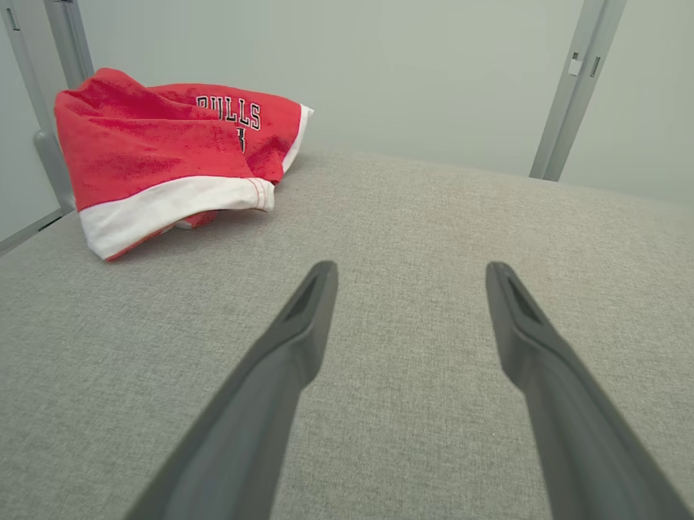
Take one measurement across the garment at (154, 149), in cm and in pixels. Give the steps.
Real span ≈ 22.2 cm
Edge pixels: (70, 175), (303, 105)
Span in pixels = √((303 − 70)² + (175 − 105)²) = 243 px
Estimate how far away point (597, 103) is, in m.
0.721
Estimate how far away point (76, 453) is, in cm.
16.5
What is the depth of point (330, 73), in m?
0.737
